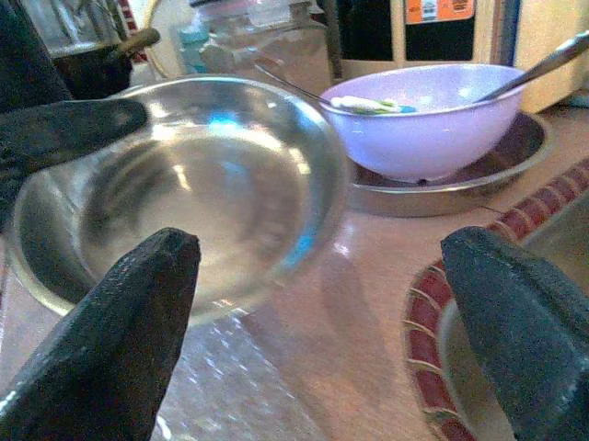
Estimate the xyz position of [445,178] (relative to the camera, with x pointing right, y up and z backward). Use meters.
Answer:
(0.106, 0.026, -0.257)

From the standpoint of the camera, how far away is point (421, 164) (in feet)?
0.799

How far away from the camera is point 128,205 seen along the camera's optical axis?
20.2 centimetres

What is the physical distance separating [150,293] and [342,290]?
139mm

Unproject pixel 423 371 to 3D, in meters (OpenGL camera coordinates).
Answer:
(0.052, -0.063, -0.148)

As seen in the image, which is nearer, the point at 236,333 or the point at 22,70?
the point at 236,333

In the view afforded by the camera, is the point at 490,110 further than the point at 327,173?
Yes

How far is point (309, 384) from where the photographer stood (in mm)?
150

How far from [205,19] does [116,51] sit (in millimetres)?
211

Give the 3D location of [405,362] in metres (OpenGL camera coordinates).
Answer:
(0.046, -0.061, -0.152)

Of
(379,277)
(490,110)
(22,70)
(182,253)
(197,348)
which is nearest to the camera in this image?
(182,253)

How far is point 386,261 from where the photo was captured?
0.210 meters

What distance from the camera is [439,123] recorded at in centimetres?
22.3

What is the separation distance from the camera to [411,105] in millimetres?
318

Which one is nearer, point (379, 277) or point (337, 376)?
point (337, 376)

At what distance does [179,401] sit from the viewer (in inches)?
6.03

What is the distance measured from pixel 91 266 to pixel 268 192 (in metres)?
0.094

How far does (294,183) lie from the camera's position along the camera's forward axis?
20.1 centimetres

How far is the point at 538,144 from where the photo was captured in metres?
0.241

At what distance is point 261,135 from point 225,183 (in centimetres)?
3.6

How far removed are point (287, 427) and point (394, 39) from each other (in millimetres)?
355

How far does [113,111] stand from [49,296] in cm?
10.7

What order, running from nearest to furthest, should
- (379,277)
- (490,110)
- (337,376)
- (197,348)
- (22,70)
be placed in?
1. (337,376)
2. (197,348)
3. (379,277)
4. (490,110)
5. (22,70)
